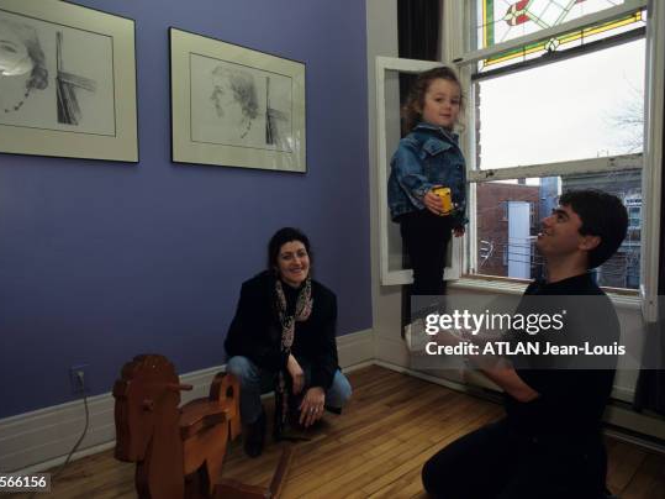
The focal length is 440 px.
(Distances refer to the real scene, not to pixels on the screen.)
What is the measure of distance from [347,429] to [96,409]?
1.14 meters

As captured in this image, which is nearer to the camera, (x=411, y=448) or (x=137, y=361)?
(x=137, y=361)

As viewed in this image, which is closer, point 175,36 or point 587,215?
point 587,215

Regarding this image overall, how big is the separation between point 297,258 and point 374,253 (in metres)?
1.10

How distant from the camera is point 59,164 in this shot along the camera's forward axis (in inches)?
74.2

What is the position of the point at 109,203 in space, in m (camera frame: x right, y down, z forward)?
(-1.00, -0.21, 2.00)

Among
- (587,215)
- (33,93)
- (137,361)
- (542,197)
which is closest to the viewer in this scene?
(137,361)

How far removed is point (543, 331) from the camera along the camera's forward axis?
4.70 feet

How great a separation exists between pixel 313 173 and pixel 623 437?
209cm

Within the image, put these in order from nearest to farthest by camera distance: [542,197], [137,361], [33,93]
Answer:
[137,361], [33,93], [542,197]

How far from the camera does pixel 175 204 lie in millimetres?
2197

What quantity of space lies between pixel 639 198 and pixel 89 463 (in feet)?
8.76

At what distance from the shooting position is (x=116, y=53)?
198cm

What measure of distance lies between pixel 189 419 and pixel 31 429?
110cm

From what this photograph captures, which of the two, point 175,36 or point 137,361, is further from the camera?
point 175,36

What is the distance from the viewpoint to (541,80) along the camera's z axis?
233 cm

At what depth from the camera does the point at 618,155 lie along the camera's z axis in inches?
77.7

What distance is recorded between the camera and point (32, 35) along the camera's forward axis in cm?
180

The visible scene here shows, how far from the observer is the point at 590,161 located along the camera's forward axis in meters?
2.06

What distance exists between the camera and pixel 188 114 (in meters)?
2.19

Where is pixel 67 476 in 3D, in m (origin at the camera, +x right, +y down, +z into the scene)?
(-1.06, 0.90, 1.80)

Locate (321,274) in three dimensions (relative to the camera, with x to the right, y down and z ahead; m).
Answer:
(-0.07, 0.16, 2.78)

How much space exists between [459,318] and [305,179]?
1222mm
